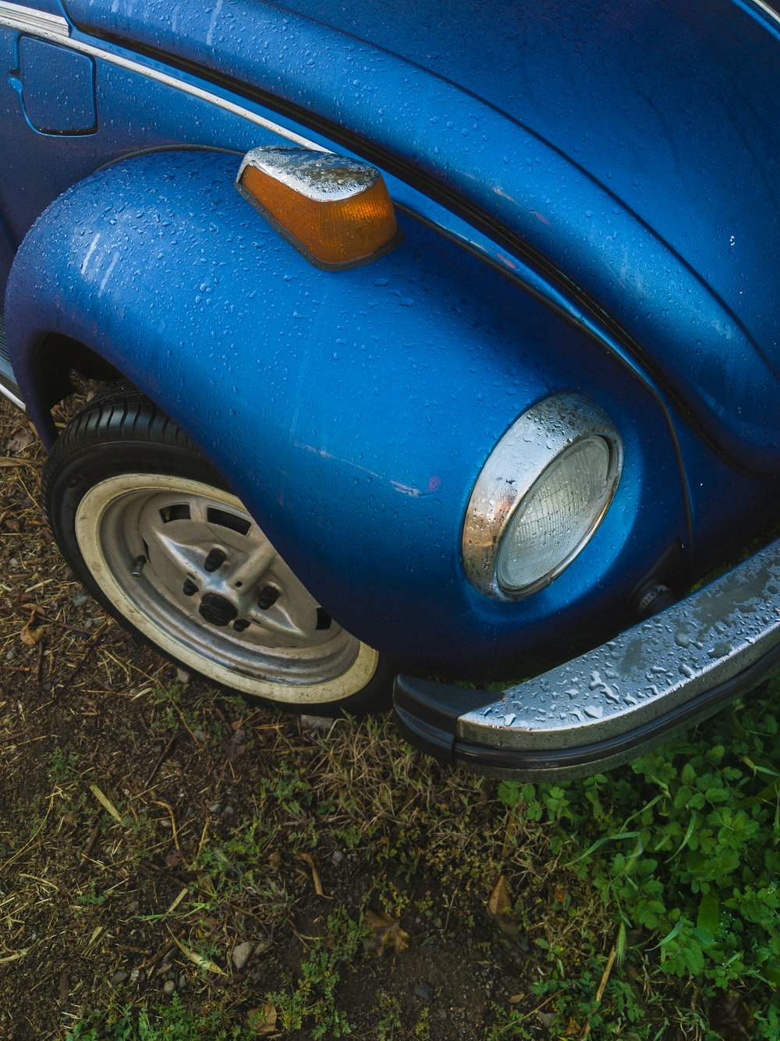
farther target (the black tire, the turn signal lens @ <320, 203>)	black tire
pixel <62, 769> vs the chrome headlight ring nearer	chrome headlight ring
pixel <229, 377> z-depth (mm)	1062
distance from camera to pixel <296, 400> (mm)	1035
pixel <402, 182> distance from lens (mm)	1102
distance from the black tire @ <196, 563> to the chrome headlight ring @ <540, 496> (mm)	602
